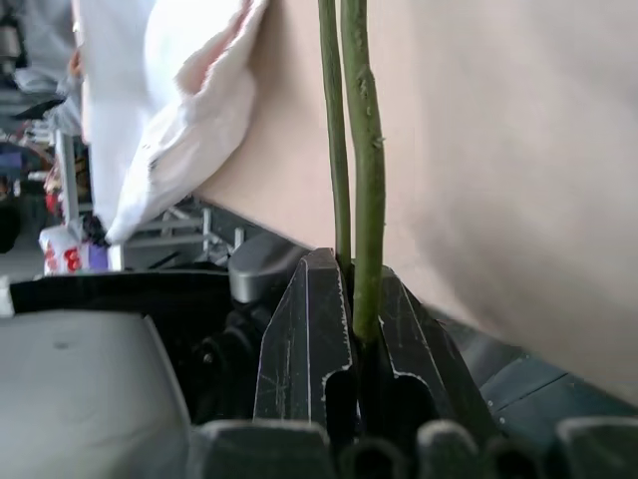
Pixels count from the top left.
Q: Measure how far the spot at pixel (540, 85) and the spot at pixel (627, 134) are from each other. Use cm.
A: 2.3
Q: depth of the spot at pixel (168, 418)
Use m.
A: 0.258
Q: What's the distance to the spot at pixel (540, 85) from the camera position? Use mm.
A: 98
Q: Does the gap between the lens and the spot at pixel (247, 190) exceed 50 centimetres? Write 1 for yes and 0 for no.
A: 0
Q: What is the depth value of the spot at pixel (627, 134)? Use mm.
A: 86
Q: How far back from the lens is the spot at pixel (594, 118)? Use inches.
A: 3.6
